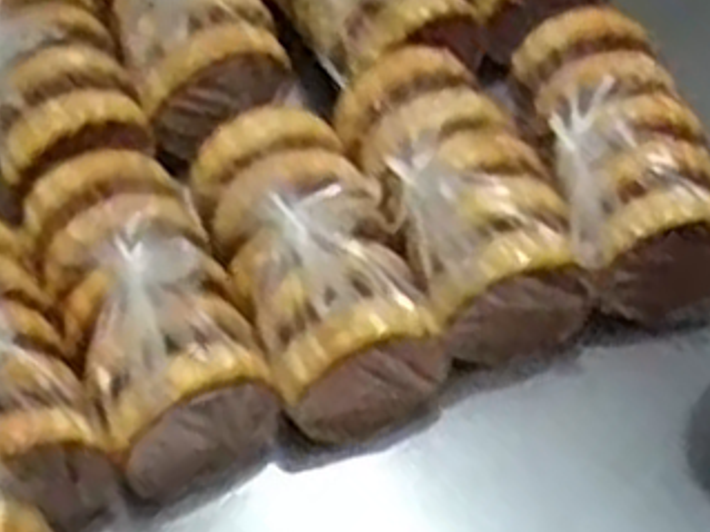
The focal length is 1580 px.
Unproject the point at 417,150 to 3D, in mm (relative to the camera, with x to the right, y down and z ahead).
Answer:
(29, -54, 740)

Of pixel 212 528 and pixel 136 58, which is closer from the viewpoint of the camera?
pixel 212 528

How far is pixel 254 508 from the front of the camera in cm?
71.7

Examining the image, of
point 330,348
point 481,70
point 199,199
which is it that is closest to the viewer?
point 330,348

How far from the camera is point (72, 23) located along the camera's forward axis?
0.81 metres

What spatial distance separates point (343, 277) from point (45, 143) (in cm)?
17.3

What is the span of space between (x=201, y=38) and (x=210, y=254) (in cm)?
10.8

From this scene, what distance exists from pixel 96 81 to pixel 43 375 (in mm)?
175

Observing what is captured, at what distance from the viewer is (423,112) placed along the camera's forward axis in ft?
2.47

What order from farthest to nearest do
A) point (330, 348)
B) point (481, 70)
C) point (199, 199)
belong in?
1. point (481, 70)
2. point (199, 199)
3. point (330, 348)

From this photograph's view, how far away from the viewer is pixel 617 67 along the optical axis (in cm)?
77.8

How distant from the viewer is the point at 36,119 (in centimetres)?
76.5

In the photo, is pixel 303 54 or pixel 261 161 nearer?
pixel 261 161

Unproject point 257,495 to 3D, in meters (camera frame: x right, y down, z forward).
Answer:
(-0.045, 0.105, 0.722)

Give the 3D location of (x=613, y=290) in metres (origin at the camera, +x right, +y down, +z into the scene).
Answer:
(0.123, 0.012, 0.748)

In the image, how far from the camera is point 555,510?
27.63 inches

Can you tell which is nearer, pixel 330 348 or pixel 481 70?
pixel 330 348

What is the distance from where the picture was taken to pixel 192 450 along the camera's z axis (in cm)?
67.4

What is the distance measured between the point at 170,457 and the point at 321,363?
76 mm

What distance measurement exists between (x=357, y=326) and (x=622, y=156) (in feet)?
0.52

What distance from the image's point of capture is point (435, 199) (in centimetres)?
72.0

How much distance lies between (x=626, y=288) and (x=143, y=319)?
0.23 meters

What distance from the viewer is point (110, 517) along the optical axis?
72.2 centimetres
